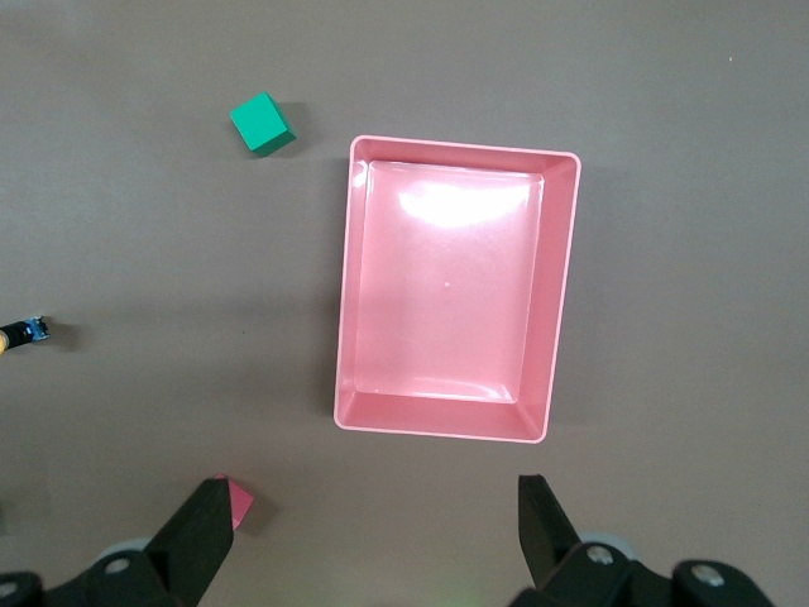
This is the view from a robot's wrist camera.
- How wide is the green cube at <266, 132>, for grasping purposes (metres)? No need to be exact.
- approx. 0.05 metres
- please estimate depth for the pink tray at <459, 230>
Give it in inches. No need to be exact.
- approx. 25 inches
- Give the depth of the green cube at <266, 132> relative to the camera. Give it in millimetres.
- approx. 559 millimetres
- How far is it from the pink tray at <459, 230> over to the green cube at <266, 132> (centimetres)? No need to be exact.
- approx. 26 centimetres
